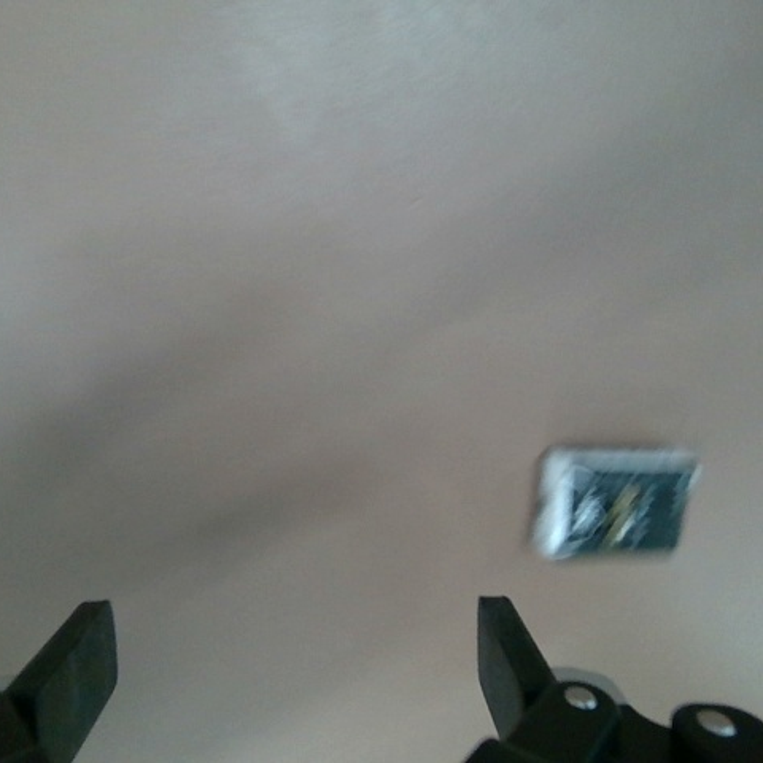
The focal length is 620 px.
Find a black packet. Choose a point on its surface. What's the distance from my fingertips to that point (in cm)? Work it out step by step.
Where the fingertips would meet: pixel (297, 607), depth ≈ 16.4 cm
Black packet: pixel (614, 504), depth ≈ 33.0 cm
Forward = object depth − fingertip depth = 33.0 − 16.4 = 16.6 cm
Right of the fingertips ≈ 16.0 cm
Down from the fingertips ≈ 0.5 cm
Straight-line distance = √(forward² + right² + down²) = √(16.6² + 16.0² + 0.5²) = 23.1 cm
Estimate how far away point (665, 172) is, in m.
0.286
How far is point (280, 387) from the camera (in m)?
0.300
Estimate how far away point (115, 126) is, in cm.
25.2
